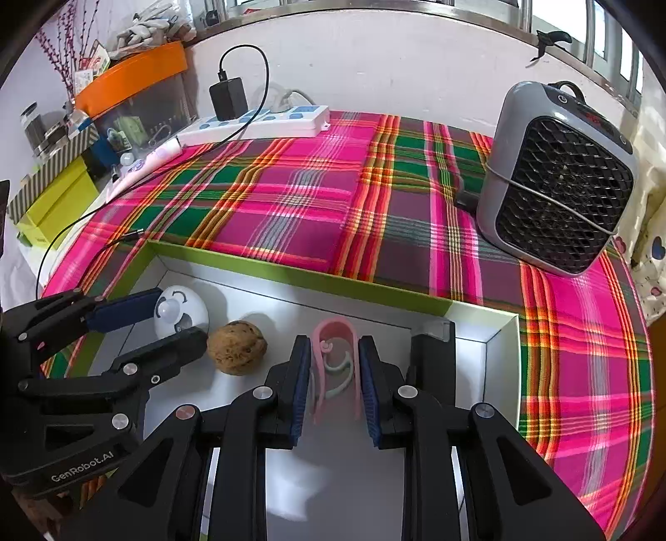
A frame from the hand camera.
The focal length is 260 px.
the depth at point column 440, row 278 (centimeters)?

Approximately 16cm.

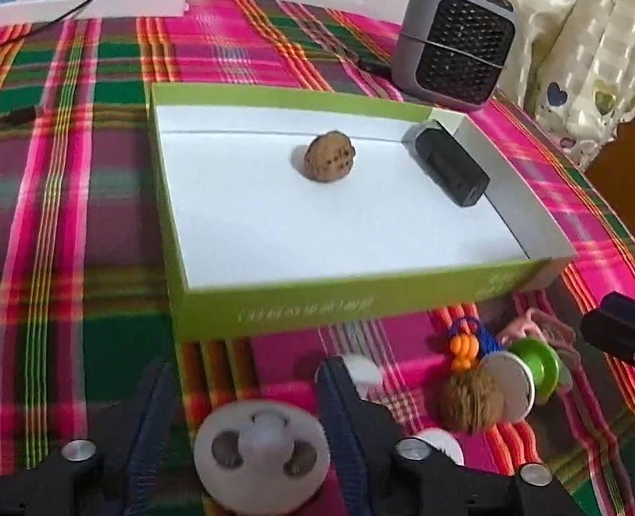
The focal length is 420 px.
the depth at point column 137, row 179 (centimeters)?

Approximately 21cm.

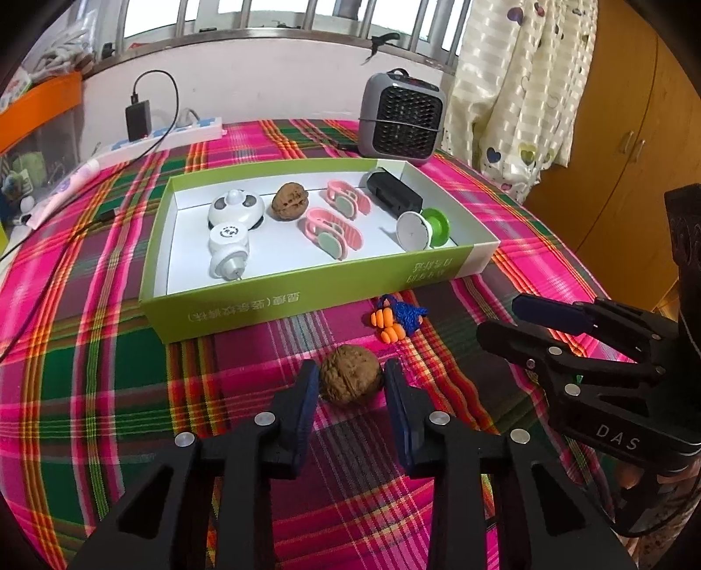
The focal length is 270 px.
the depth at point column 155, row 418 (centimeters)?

Approximately 10cm.

